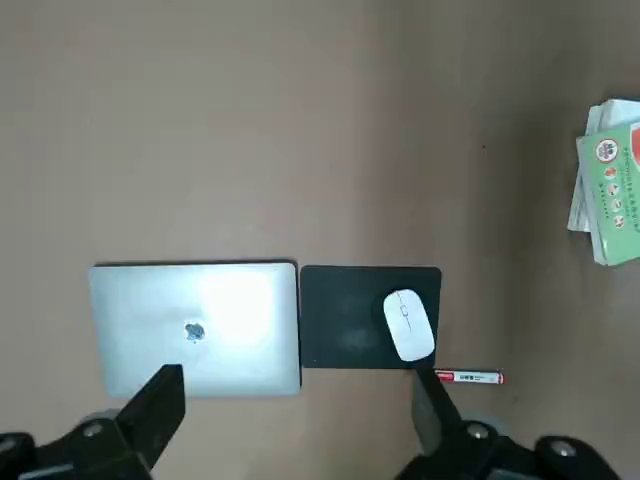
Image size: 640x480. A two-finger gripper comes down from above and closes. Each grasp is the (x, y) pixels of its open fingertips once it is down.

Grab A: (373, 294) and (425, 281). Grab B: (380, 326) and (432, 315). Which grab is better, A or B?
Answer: B

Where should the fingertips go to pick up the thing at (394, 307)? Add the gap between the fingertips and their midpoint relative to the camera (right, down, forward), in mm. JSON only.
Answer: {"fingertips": [[382, 331], [432, 315]], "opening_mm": 77, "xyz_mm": [128, 116, 580]}

